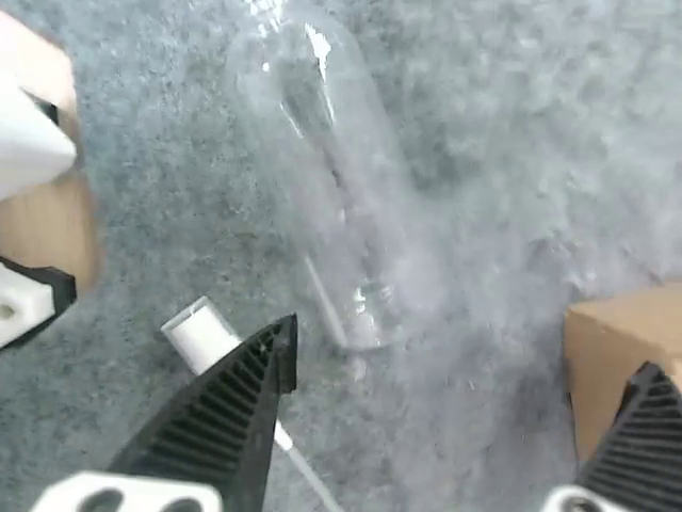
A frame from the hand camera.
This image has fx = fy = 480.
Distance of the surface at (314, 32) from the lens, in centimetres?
Looks like 16.6 cm.

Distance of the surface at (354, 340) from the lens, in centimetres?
Looks like 17.7 cm.

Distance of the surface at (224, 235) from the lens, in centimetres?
Looks like 16.5 cm.

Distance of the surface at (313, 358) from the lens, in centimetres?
Looks like 17.4 cm.

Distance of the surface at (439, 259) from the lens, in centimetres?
Looks like 18.0 cm.

